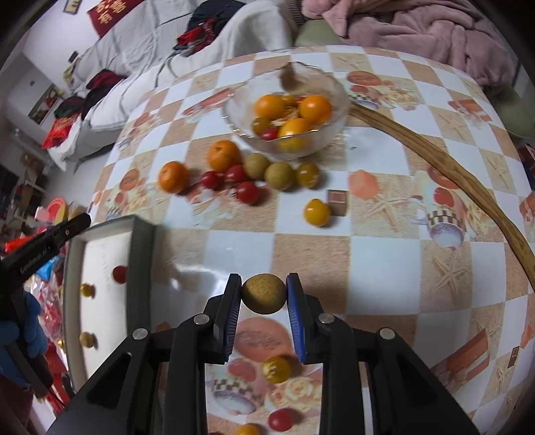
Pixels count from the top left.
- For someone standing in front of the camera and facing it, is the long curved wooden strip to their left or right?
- left
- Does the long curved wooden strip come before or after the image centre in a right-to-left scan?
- before
